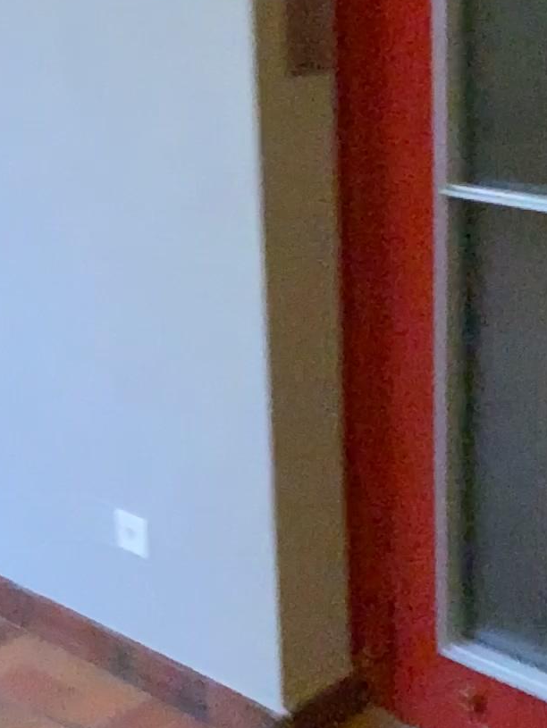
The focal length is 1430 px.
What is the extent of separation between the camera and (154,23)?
2.44 m

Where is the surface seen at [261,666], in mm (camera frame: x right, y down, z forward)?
(-21, 566, 2701)

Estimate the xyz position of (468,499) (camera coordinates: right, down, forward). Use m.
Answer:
(0.44, 0.31, 3.21)

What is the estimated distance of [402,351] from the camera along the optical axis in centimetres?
249

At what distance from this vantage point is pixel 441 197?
7.93 ft

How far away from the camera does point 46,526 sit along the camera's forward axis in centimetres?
309

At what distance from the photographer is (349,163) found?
251 cm

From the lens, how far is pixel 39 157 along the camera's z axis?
2.76 meters

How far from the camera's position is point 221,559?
2.70 meters

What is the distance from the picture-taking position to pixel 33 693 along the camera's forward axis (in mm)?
2941

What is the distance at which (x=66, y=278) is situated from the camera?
2.80 m

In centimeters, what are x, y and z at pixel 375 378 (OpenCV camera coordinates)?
(19, 3, 259)

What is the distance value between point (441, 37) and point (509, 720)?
1224 millimetres
